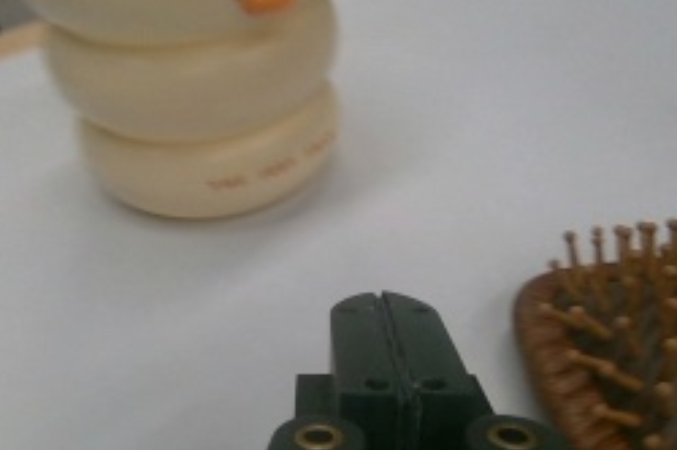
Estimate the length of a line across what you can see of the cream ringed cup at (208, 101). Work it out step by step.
True span: about 9.4 cm
Edge pixels: (69, 101), (337, 101)
Span in pixels = 337 - 69 = 268 px
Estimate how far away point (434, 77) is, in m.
0.289
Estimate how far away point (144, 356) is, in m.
0.180
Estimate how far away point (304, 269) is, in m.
0.202
